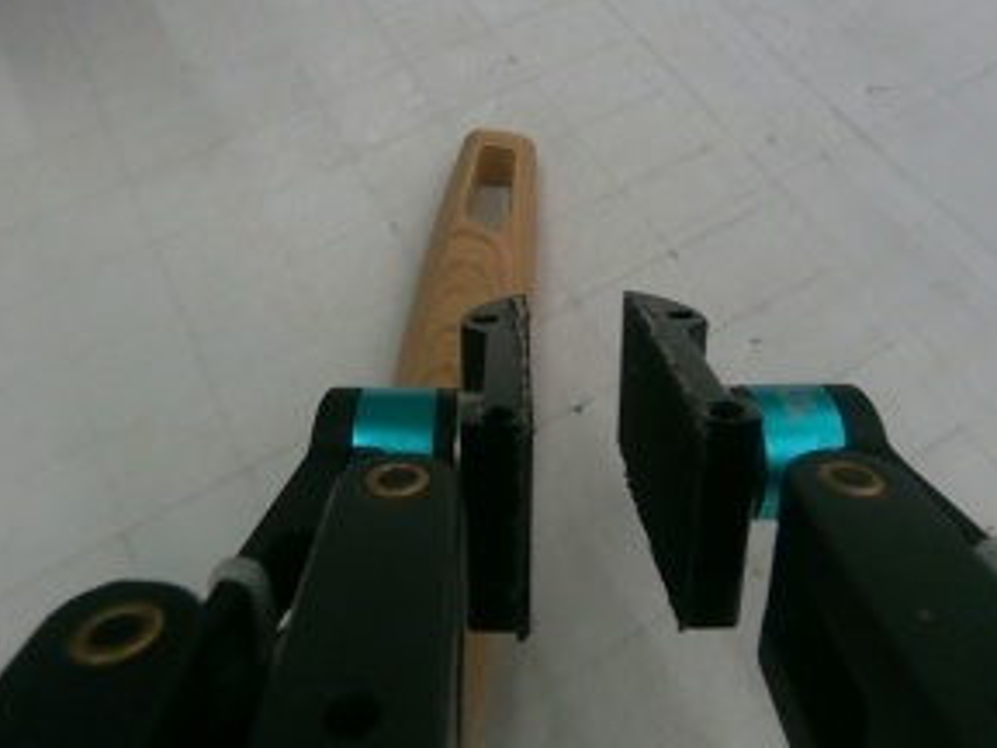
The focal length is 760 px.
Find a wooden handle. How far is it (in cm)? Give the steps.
Position in the image: (479, 247)
Endpoints: (426, 250), (530, 279)
Size in pixels = sqrt((530 - 426)^2 + (279 - 250)^2) = 108 px
True size ≈ 2.1 cm
Distance from the camera = focal length * true size / size in pixels = 760 * 2.1 / 108 = 14.8 cm
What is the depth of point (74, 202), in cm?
17.1
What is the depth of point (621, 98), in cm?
17.9
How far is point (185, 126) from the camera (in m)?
0.180
